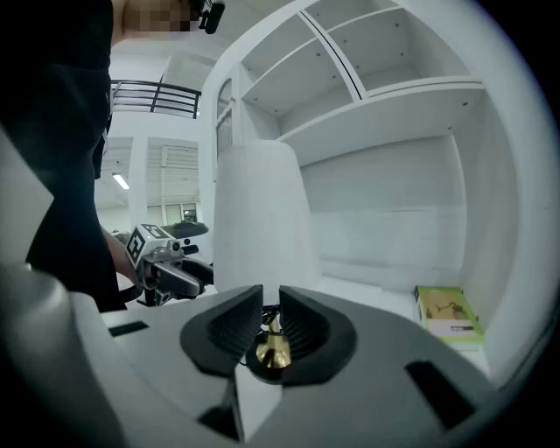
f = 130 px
Operator: For my depth test, please say which of the spot at x=188, y=170 and the spot at x=238, y=164 is the farther object.
Robot: spot at x=188, y=170
Operator: Compare the spot at x=208, y=253 with the spot at x=302, y=110: which one is closer to the camera?
Robot: spot at x=302, y=110
Operator: distance the spot at x=172, y=308 and the spot at x=284, y=156
In cm, please. Leave out the unit.
Robot: 16.6
Operator: Looking at this photo, what's the depth of the spot at x=344, y=288, in cm? Leave out the unit.
Robot: 42.0
Operator: Determine whether the spot at x=284, y=156 is positioned at a distance of less than 8 cm from the camera. Return a boolean.
Robot: false
Operator: Estimate the distance from the camera to the spot at x=172, y=308. In cm, please. Leave out the unit.
Robot: 5.9
Operator: How far apart, point to point, are the spot at x=238, y=164 and the spot at x=188, y=170, in cm? Leave out the unit.
Robot: 351.6
Operator: What's the 3D distance the spot at x=302, y=110 to the spot at x=344, y=288, in cm? Leave out the unit.
Robot: 77.0
